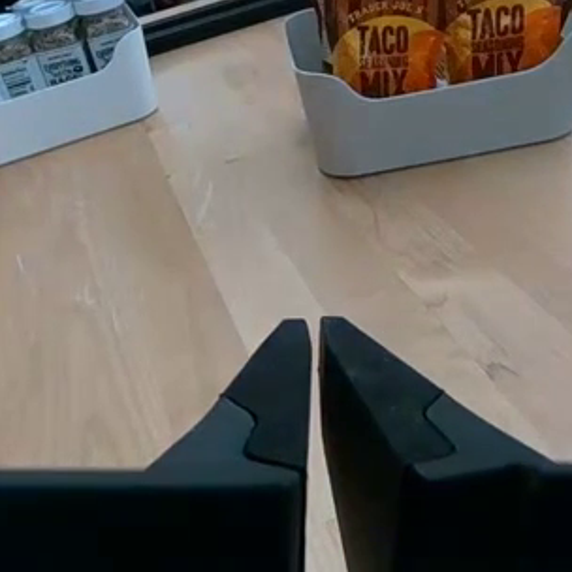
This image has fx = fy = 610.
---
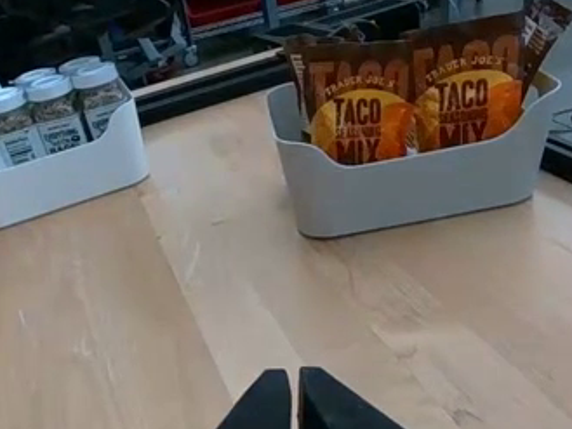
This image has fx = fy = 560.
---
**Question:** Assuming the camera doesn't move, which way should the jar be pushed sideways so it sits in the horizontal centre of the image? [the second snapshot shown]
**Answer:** right

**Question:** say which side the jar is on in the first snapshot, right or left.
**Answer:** left

